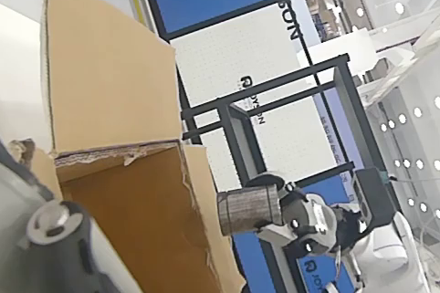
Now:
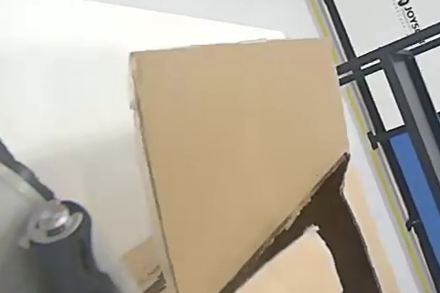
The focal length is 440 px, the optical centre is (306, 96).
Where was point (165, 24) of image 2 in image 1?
[16, 23]
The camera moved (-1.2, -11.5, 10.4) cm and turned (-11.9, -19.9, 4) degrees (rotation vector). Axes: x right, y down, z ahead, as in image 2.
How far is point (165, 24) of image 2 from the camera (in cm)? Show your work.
Match in image 1: (16, 23)
Lens distortion: too large to triangulate
Estimated depth ~ 52.7 cm
